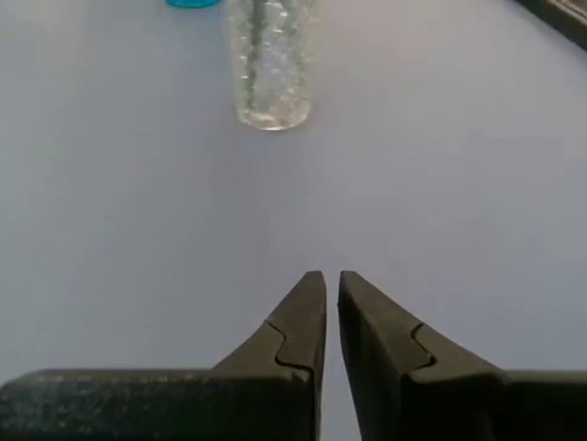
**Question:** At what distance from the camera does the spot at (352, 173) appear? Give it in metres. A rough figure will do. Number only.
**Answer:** 0.24

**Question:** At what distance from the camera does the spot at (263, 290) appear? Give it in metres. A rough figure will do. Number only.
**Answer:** 0.18

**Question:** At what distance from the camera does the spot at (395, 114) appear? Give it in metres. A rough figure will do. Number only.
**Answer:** 0.29

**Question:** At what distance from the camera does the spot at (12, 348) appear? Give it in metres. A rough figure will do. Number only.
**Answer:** 0.16

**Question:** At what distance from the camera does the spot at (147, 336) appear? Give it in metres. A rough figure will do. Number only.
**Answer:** 0.17

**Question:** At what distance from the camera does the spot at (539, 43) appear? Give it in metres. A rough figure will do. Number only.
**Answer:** 0.38

